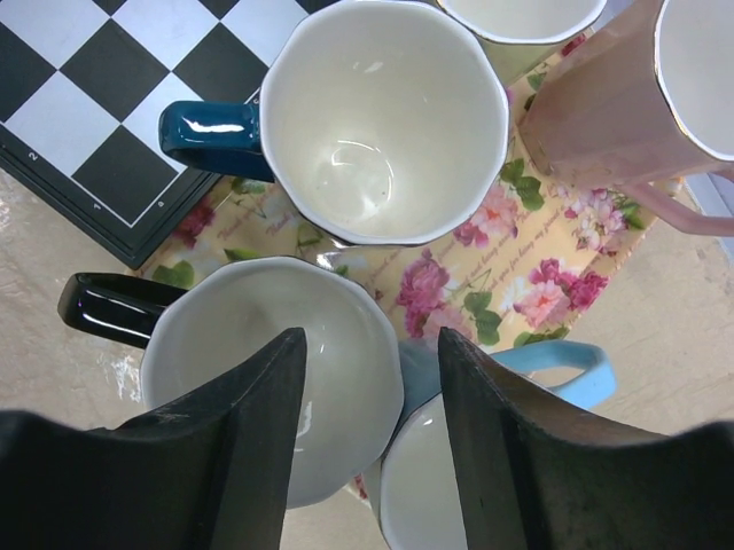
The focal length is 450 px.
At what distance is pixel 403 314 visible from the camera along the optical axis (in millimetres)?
269

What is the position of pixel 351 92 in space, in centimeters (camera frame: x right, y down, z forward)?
(-0.9, -7.1, 16.9)

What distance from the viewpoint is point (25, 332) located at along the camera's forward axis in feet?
0.758

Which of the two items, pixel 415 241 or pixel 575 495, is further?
pixel 415 241

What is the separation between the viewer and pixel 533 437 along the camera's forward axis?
60mm

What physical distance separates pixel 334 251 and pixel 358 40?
0.124 m

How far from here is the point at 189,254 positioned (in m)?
0.244

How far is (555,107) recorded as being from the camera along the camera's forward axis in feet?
0.749

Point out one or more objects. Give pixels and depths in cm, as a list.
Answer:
- floral tray (539, 264): 28.6 cm

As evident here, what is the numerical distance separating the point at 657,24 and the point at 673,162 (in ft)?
0.181

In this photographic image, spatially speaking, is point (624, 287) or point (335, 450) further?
point (624, 287)

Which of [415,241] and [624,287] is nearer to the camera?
[415,241]

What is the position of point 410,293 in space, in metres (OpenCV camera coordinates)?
(0.020, 0.007, 0.269)

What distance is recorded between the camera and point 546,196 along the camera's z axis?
0.934ft

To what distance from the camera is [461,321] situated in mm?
277

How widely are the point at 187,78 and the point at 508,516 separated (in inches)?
9.28

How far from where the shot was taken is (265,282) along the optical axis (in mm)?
147

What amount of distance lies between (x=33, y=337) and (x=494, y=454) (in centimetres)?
25.1
